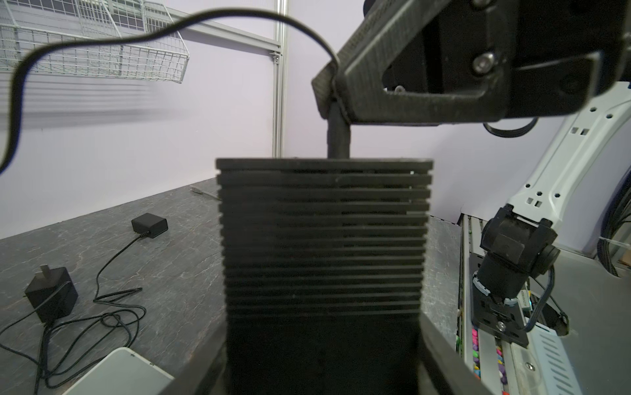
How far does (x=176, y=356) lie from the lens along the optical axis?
10.21 inches

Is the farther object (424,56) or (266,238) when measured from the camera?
(424,56)

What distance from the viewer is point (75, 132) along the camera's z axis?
17.86 inches

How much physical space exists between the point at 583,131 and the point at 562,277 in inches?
12.48

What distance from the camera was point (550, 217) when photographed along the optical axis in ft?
1.050

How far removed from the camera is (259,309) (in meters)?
0.070

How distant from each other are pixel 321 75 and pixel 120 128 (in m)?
0.643

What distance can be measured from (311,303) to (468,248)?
0.584 meters

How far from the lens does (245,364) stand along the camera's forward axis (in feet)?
0.235

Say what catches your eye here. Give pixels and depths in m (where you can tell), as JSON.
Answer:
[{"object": "black finned switch", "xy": [324, 239], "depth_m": 0.068}, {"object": "barrel plug", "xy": [338, 137], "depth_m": 0.075}, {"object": "cable", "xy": [103, 42]}]

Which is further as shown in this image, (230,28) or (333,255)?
(230,28)

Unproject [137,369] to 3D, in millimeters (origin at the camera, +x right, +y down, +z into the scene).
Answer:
(-186, 167, 227)

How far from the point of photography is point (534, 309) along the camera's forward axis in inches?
13.73

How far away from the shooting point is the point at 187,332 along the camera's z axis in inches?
11.17

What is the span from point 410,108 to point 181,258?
440mm

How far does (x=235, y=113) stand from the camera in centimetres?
76.3

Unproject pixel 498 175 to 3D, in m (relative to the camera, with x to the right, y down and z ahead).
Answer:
(0.502, -0.049, 0.622)

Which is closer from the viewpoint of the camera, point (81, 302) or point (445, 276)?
point (81, 302)
